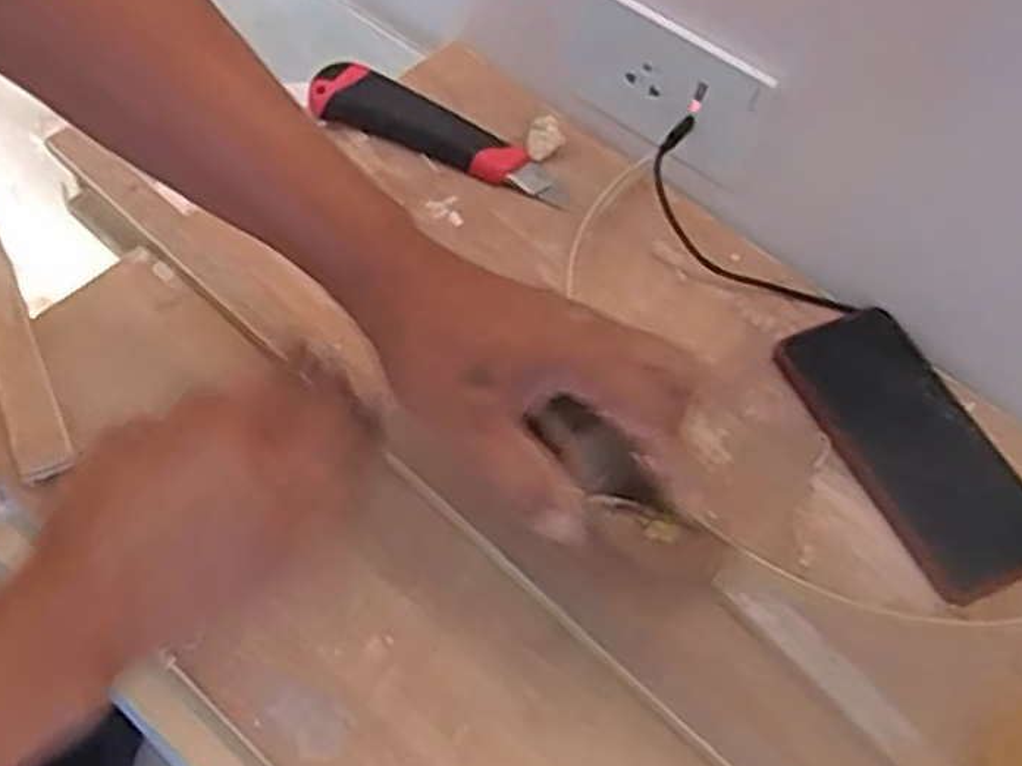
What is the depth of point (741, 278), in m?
0.562
